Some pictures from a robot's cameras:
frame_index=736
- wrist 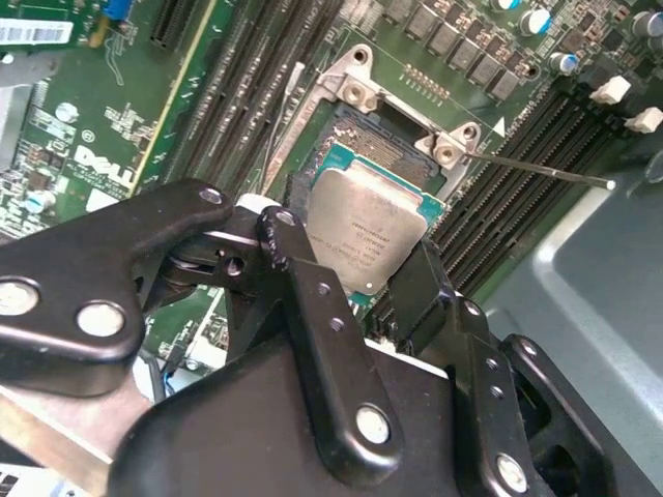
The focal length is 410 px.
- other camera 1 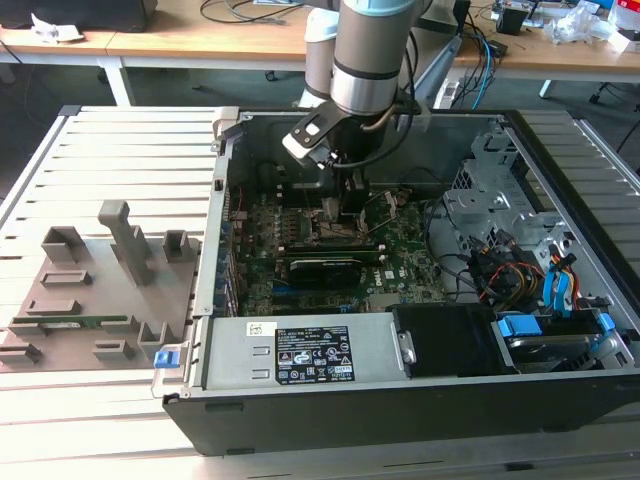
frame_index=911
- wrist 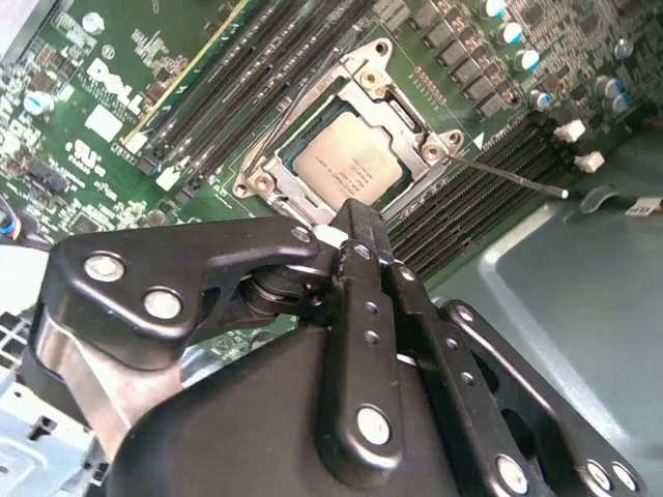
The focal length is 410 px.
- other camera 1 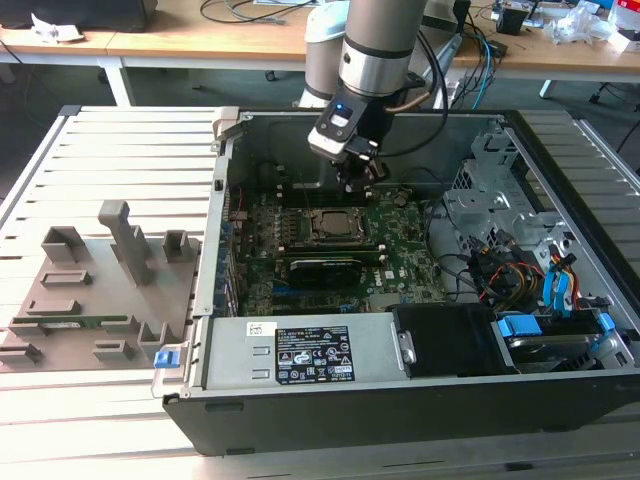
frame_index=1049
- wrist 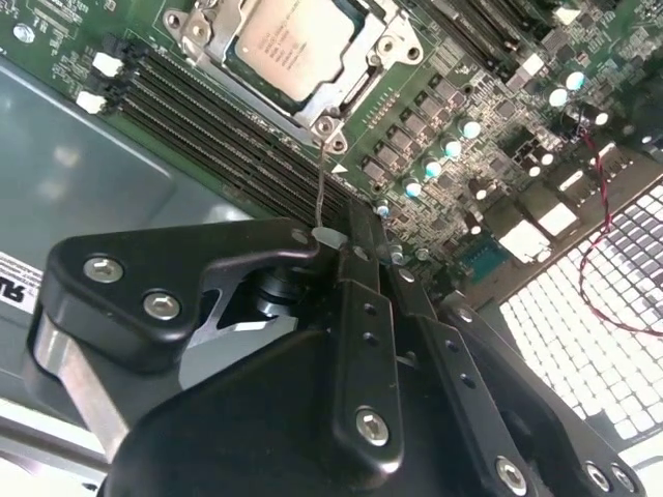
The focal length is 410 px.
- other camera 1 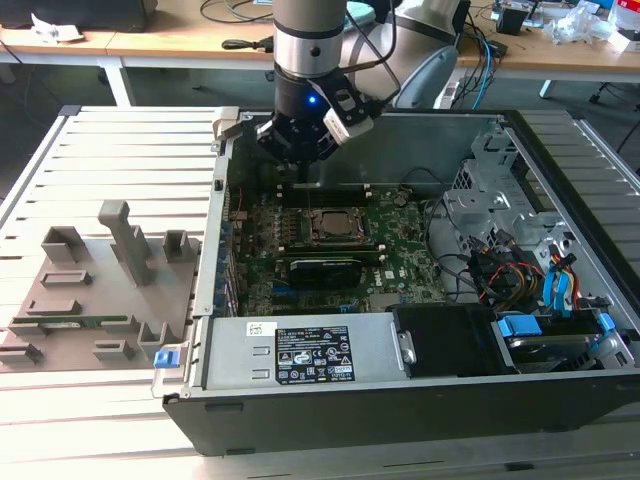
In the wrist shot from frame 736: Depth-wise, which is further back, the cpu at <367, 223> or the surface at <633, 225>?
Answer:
the surface at <633, 225>
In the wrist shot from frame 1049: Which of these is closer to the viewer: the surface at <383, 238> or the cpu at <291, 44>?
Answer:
the surface at <383, 238>
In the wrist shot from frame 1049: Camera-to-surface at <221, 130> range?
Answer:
8.3 inches
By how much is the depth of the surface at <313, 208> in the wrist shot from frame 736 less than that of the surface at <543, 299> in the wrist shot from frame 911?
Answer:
2.1 inches
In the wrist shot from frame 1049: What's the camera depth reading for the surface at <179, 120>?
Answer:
8.2 inches
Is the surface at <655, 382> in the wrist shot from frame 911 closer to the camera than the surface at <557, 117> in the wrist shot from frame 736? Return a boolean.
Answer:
true
